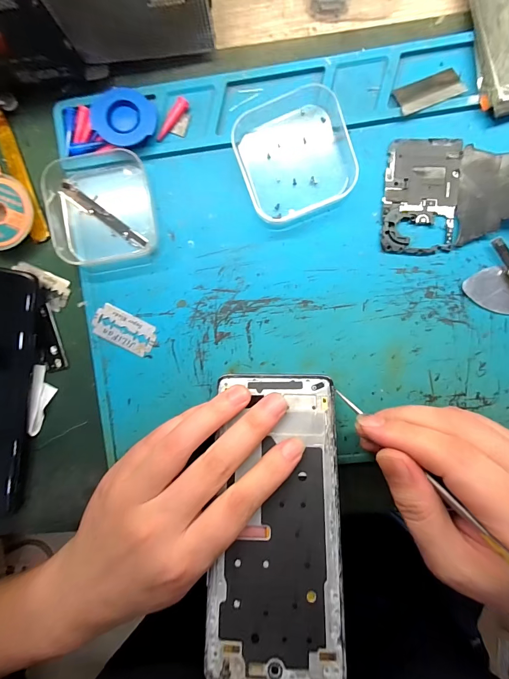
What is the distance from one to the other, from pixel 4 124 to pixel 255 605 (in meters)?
0.324

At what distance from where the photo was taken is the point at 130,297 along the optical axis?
0.700 ft

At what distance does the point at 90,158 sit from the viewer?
20.6 centimetres

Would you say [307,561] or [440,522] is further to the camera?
[307,561]

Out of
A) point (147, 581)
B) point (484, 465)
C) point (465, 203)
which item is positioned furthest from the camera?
point (465, 203)

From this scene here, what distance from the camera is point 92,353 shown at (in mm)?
216

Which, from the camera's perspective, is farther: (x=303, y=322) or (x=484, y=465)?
(x=303, y=322)

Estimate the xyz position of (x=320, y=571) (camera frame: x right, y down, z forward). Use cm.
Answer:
(3.6, 12.6, 17.8)

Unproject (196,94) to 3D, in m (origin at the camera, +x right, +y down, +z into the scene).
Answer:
(-0.035, -0.148, 0.197)

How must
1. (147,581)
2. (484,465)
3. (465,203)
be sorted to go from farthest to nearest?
(465,203)
(147,581)
(484,465)

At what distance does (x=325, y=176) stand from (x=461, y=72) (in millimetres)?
97

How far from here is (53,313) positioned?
217 mm

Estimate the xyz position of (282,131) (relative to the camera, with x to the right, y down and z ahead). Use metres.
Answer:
(0.017, -0.125, 0.196)

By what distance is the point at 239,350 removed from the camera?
0.697ft

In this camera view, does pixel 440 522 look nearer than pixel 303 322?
Yes

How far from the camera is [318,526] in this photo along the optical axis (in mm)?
184

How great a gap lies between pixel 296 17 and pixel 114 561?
0.333 m

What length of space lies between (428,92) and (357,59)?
1.81 inches

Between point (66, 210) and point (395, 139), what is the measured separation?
20.7cm

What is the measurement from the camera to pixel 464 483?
144mm

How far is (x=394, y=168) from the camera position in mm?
197

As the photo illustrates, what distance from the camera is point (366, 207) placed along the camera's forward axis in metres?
0.200

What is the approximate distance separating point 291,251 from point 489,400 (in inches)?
6.10
